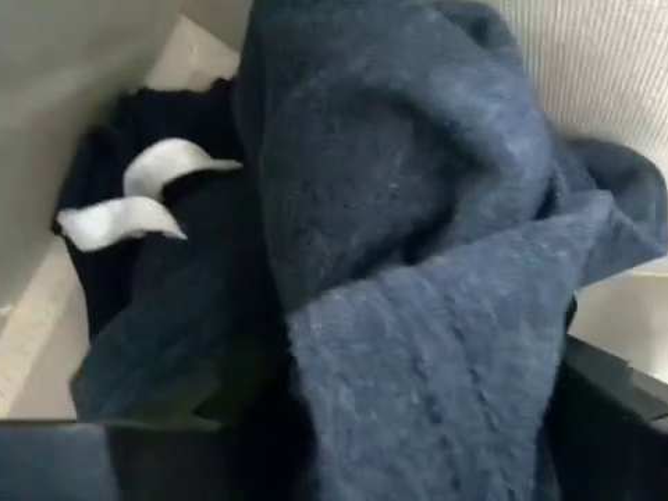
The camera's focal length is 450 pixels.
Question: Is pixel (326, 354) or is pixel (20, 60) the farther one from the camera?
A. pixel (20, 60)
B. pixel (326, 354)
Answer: A

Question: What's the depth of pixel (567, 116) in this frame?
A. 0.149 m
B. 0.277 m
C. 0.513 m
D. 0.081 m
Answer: A

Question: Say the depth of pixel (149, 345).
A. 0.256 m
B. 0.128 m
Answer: B

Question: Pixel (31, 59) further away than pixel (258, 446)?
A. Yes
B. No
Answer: A

